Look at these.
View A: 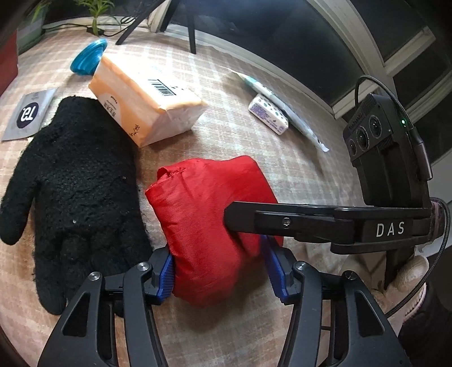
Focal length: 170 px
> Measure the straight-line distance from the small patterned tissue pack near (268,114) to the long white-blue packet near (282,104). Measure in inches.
My estimate is 1.5 inches.
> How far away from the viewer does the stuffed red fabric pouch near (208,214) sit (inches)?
It's about 4.0 inches away.
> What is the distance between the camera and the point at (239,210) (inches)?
It's 4.1 inches away.
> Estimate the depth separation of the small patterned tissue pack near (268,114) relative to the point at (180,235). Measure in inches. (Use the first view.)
7.0 inches, approximately.
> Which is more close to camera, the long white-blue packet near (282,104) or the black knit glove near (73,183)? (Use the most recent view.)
That's the black knit glove.
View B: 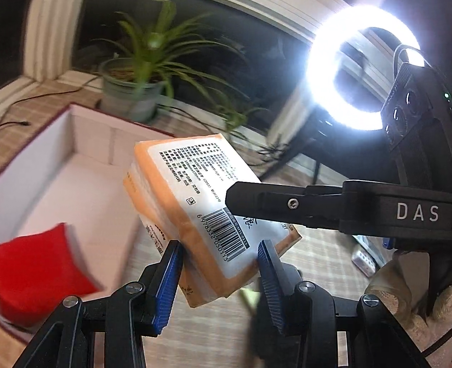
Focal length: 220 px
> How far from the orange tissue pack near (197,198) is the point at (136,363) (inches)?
The distance is about 3.6 inches.
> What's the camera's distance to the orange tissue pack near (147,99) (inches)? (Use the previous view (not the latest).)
Around 4.3 inches.
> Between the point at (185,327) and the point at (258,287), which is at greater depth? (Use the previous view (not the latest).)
The point at (258,287) is farther.
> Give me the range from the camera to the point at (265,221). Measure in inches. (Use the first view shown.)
Close to 3.6 inches.
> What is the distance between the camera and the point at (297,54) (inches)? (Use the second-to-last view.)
Somewhere near 17.8 inches.
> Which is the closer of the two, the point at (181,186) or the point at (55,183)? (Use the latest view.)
The point at (181,186), I think.
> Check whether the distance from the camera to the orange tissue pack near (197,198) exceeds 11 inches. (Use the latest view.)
No.
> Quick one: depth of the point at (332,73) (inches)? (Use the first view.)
About 20.5 inches from the camera.
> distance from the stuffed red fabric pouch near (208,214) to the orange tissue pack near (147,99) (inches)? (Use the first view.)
The distance is about 3.8 inches.
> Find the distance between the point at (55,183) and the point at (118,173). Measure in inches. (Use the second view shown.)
My estimate is 4.4 inches.
